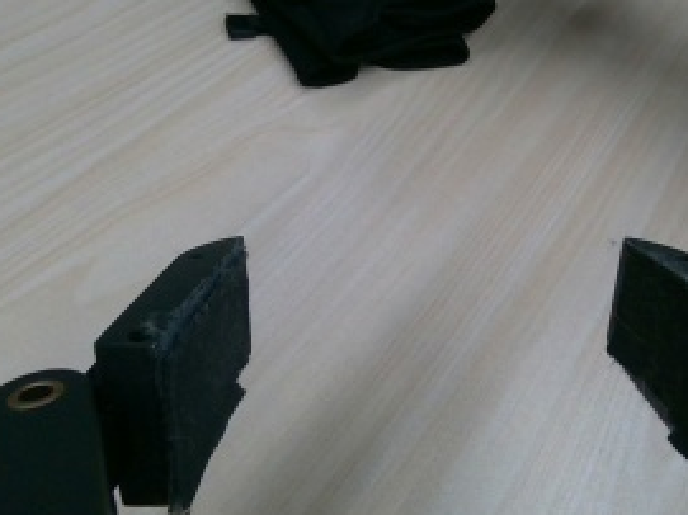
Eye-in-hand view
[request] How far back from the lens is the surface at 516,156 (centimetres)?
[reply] 23.7
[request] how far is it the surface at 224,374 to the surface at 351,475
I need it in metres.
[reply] 0.094
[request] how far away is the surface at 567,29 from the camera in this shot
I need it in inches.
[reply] 11.3
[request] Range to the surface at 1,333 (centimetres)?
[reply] 17.8
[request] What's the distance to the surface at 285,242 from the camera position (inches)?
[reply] 8.0
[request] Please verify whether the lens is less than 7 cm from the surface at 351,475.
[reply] no
